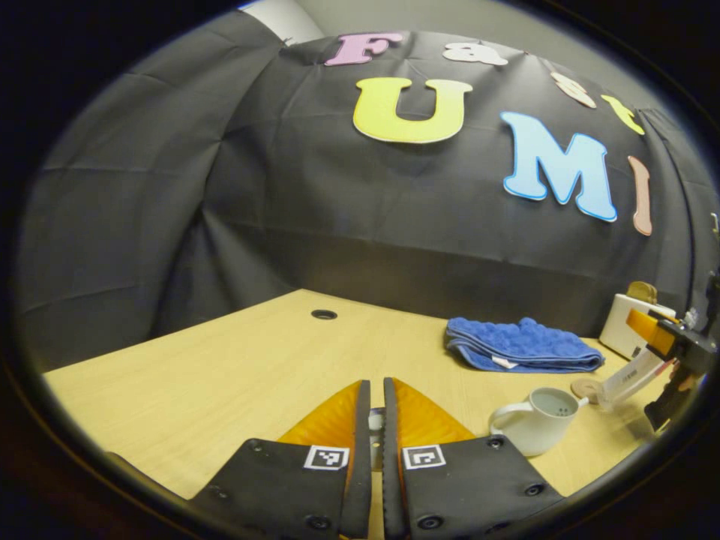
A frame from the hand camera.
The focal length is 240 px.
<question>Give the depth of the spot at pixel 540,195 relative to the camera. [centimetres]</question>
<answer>47.3 centimeters from the camera.</answer>
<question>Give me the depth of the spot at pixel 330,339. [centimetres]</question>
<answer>The camera is 41.5 centimeters from the spot at pixel 330,339.</answer>
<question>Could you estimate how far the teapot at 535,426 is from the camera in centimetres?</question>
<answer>12.7 centimeters or so.</answer>
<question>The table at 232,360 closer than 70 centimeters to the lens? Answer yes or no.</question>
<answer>Yes.</answer>
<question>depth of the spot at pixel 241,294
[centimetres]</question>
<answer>Somewhere near 74.5 centimeters.</answer>
